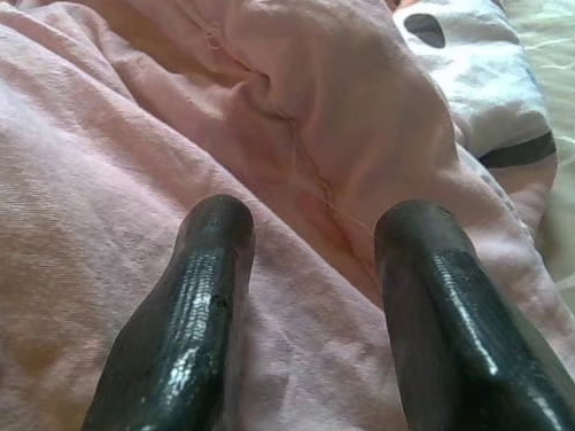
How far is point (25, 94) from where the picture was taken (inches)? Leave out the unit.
4.2
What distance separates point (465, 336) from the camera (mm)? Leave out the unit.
60
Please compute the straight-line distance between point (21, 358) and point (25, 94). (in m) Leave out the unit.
0.063
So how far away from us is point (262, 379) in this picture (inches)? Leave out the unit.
3.7
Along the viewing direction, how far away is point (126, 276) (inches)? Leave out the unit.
3.4
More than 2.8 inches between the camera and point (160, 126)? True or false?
true
